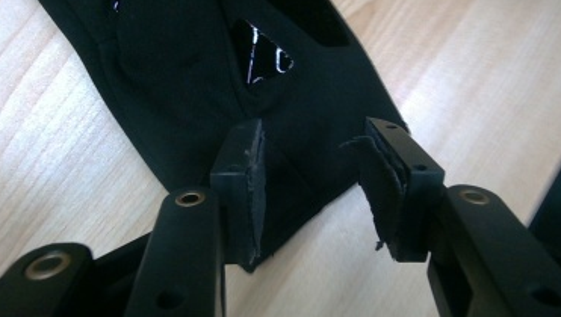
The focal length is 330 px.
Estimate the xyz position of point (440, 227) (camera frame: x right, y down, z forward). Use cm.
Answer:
(3.7, 1.6, 7.4)

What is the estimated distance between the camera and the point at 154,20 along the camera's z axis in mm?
129

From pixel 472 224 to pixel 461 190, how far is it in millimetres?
13

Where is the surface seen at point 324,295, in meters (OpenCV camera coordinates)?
(0.019, 0.058, 0.140)

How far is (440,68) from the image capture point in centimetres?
15.3

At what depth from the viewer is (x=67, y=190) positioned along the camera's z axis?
131mm

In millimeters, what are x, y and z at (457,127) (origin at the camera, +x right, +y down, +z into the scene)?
(84, -15, 152)

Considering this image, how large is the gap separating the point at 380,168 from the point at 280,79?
63mm

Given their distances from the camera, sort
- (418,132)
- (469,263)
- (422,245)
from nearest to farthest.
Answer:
(469,263) < (422,245) < (418,132)

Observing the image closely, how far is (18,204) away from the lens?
0.129 meters

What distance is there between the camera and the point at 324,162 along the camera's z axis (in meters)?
0.132

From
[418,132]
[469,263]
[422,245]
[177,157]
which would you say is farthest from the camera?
[418,132]

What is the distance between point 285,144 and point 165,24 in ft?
0.220

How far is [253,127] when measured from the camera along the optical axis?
0.103 metres

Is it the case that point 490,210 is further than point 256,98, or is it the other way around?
point 256,98

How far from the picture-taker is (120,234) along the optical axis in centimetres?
13.2

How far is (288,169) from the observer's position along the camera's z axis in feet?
0.417

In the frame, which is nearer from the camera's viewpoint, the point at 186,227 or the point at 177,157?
the point at 186,227

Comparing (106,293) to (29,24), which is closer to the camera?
(106,293)

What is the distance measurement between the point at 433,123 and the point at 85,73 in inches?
6.02

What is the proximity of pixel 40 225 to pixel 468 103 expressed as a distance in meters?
0.192

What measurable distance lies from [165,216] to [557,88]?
0.637 feet

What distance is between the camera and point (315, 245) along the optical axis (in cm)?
14.1
